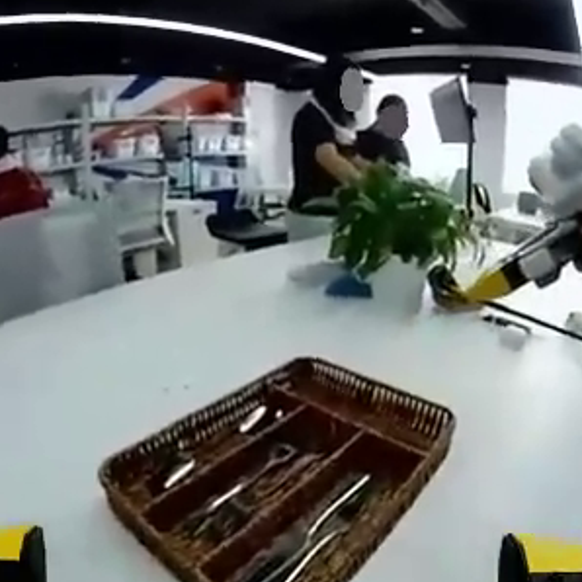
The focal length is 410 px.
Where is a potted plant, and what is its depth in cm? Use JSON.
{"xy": [399, 225], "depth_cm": 82.3}
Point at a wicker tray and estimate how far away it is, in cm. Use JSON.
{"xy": [395, 424], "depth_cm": 52.2}
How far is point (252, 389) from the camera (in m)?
0.54
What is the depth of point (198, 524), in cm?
37.4
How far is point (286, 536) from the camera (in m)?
0.36
